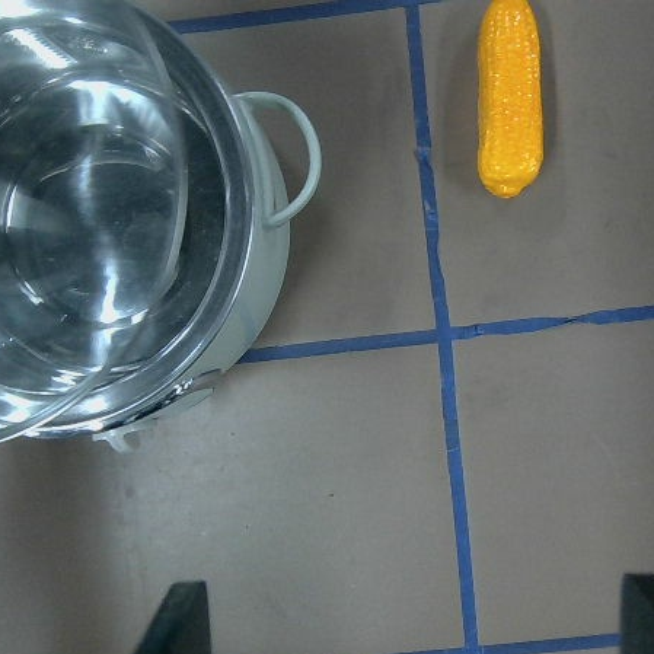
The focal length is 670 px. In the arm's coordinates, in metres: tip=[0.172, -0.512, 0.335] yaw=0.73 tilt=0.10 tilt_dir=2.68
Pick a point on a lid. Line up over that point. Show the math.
Lid: pixel (38, 144)
Spot straight below the gripper: (396, 429)
Error right in the picture ≈ -0.227 m
Error up in the picture ≈ 0.195 m
Picture right, in the arm's axes = (cos(yaw), sin(yaw)) = (cos(0.73), sin(0.73)) = (0.745, 0.667)
Picture up, in the arm's axes = (-sin(yaw), cos(yaw)) = (-0.667, 0.745)
Move = error right * picture right + error up * picture up = -0.227 * (0.745, 0.667) + 0.195 * (-0.667, 0.745) = (-0.299, -0.006) m
Goal = tip + move = (0.172, -0.512) + (-0.299, -0.006) = (-0.127, -0.518) m
Distance to move = sqrt((-0.299)^2 + (-0.006)^2) = 0.299 m
Lined up to begin with (within 0.02 m)? 0.299 >= 0.02, so no
